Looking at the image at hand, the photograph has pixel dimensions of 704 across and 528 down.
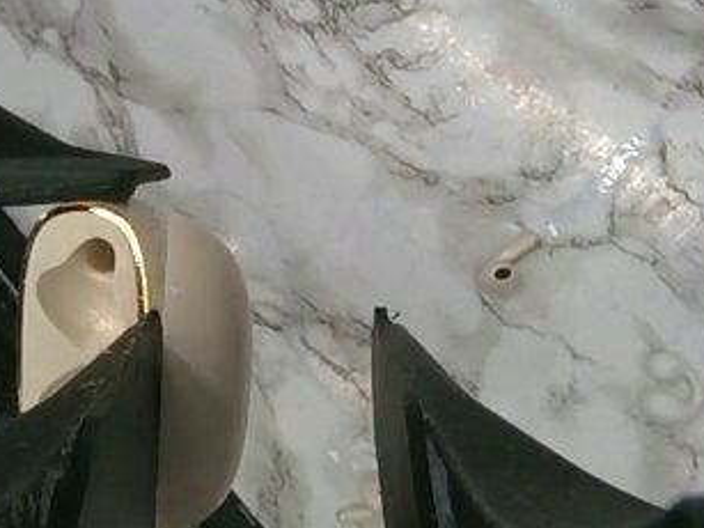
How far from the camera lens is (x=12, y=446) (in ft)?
0.302

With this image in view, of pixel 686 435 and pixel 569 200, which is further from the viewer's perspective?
pixel 569 200

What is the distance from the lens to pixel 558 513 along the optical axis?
7.4 centimetres

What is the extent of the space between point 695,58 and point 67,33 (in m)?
0.328

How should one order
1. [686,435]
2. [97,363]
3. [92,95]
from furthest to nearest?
[92,95], [686,435], [97,363]

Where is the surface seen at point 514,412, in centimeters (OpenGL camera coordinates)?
(6.8, -6.2, -38.8)

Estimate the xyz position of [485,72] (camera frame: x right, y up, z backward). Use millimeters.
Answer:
(60, 87, -406)

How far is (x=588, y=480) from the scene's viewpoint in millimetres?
85

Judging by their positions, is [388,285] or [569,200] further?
[388,285]

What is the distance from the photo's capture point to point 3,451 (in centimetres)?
9.1

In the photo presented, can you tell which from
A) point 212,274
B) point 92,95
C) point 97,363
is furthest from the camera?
point 92,95

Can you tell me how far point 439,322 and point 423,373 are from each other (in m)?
0.287

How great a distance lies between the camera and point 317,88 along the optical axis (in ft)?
1.428

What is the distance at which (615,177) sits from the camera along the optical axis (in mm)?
382

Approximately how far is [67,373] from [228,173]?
30.1cm

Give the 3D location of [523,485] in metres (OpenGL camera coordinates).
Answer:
(0.015, -0.020, -0.082)

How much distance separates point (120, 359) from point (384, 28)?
331 mm

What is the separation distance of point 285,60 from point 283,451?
189 mm

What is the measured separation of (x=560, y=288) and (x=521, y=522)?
32.5 cm

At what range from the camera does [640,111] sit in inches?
14.97

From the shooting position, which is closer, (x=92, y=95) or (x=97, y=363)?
(x=97, y=363)

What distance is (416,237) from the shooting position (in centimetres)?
41.0

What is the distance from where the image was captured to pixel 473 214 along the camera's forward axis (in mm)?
402
